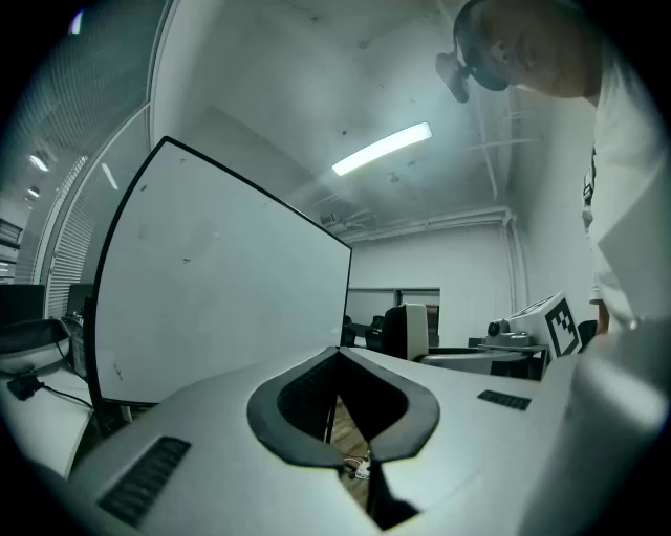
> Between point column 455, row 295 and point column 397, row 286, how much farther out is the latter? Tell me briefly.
0.69 m, approximately.
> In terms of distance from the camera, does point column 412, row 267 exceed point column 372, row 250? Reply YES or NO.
NO.
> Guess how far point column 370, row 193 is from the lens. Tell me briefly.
About 2.77 m from the camera.
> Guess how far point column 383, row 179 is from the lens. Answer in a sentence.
It's 2.42 m away.
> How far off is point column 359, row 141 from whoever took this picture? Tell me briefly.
About 2.14 m.
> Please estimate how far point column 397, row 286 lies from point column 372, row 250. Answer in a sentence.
It comes to 0.98 m.
